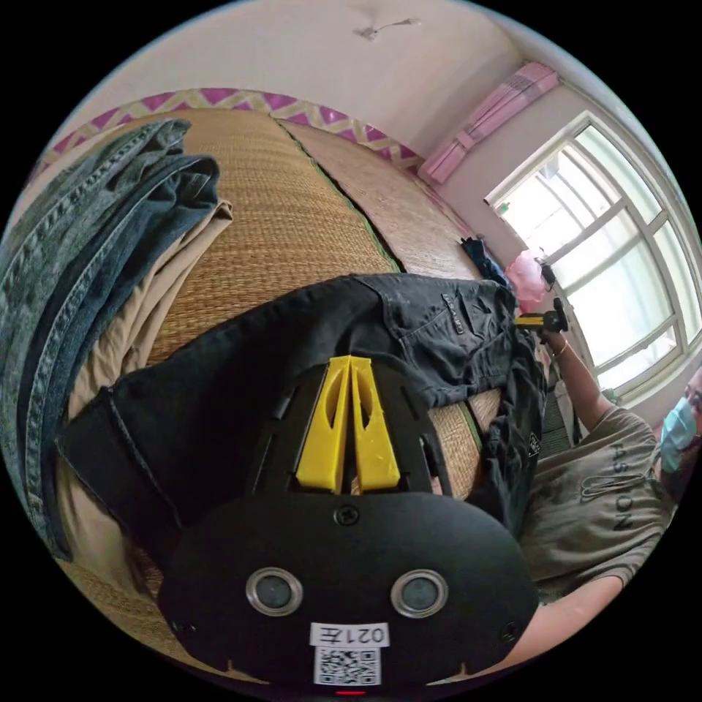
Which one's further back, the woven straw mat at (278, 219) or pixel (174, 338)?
The woven straw mat at (278, 219)

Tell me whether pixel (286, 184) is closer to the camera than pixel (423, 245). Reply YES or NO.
YES

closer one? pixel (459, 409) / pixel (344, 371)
Pixel (344, 371)

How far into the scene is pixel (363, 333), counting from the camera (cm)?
Around 22.9cm

